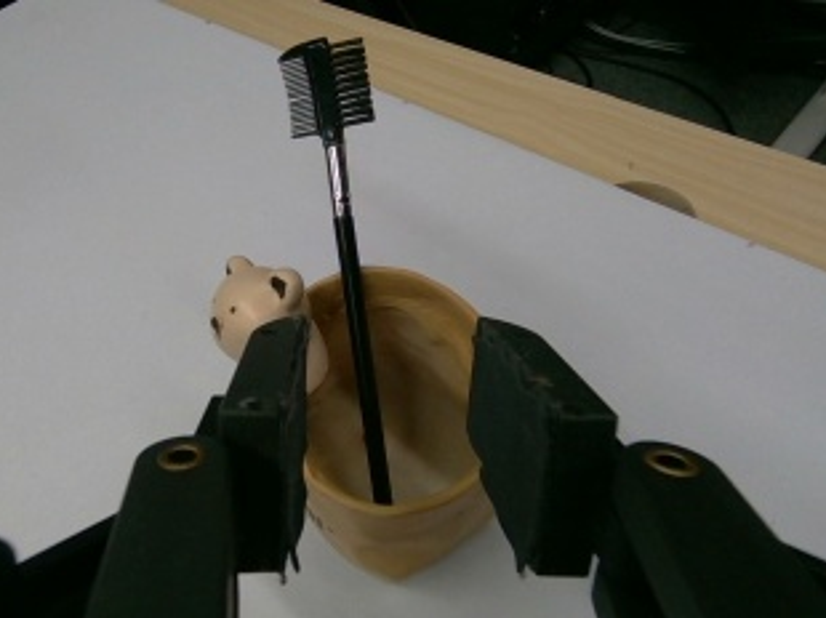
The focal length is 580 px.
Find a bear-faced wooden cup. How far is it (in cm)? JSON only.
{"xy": [393, 539], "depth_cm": 15.1}
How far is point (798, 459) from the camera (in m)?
0.203
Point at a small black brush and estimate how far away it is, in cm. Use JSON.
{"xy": [323, 67], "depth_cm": 14.4}
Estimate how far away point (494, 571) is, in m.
0.194
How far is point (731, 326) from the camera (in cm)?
23.7
